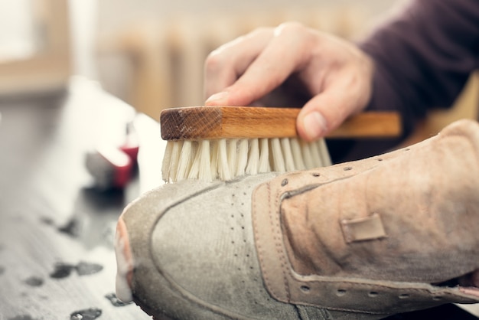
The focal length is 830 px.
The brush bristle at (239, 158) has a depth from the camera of 0.584 metres.
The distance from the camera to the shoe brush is 0.602 metres.
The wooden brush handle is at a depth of 0.596 metres.
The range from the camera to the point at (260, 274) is 0.518 metres.
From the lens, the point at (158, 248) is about 0.513 metres away.
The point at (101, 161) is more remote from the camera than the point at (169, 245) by 0.312 metres.
